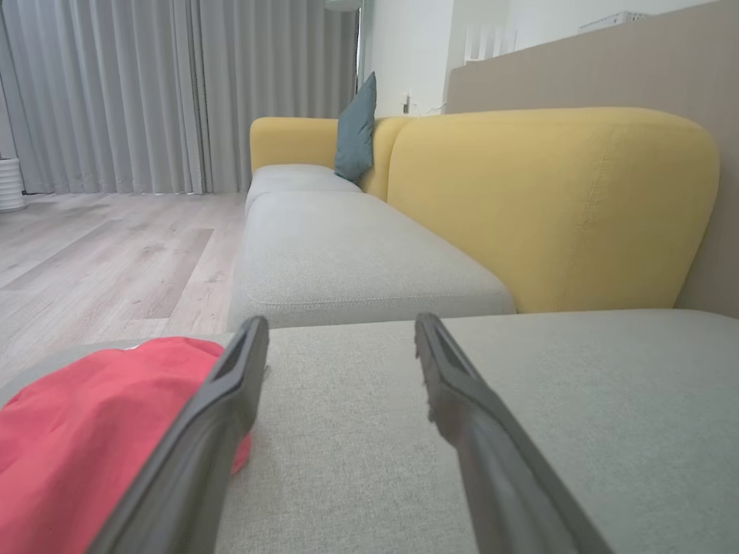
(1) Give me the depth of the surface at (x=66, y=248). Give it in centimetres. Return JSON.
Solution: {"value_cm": 182}
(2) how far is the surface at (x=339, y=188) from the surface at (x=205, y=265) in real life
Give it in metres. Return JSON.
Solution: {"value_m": 0.72}
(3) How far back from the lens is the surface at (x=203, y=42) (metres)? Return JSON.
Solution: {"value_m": 3.13}
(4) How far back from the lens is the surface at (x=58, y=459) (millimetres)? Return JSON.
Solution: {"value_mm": 177}
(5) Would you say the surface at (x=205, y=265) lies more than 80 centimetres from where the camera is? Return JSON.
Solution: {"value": true}
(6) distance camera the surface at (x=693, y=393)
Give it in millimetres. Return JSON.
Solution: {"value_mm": 394}
